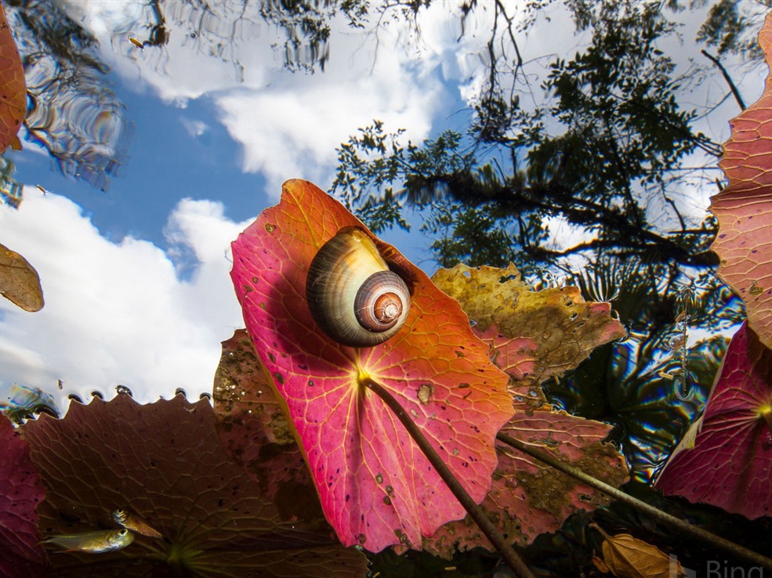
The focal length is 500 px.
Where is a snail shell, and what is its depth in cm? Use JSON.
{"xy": [355, 291], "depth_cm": 18.8}
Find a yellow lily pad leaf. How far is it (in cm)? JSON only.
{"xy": [528, 323], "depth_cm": 27.2}
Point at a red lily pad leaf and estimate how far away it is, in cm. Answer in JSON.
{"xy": [337, 395], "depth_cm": 21.6}
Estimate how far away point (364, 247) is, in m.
0.20
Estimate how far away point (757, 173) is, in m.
0.19
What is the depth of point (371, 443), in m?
0.22
